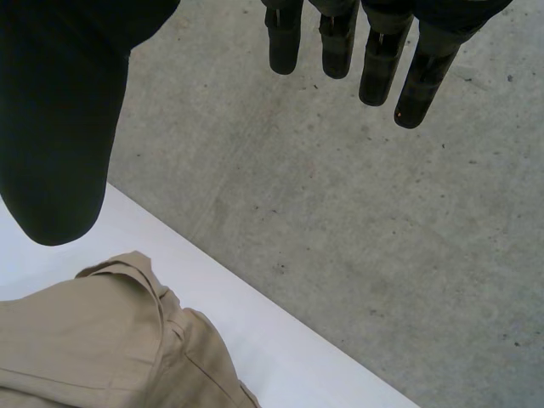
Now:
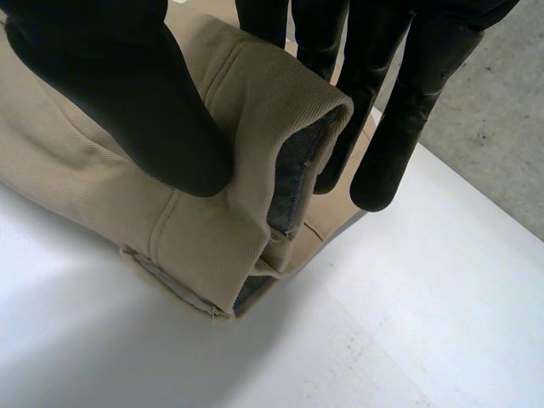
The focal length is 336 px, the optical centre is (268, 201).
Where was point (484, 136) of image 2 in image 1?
[282, 265]
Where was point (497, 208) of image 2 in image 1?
[303, 328]
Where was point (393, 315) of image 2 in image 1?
out of view
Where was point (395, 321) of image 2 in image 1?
out of view
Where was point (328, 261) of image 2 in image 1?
out of view
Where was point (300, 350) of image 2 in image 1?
out of view
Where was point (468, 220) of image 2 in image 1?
[264, 364]
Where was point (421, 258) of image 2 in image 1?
out of view
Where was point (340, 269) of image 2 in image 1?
out of view
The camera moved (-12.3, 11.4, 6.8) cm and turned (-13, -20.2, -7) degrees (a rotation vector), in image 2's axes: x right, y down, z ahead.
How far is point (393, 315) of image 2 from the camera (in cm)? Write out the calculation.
Same point in image 1: out of view, so can't triangulate
Depth ≈ 22.7 cm
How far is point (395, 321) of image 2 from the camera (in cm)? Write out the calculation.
Same point in image 1: out of view, so can't triangulate
Depth ≈ 22.4 cm
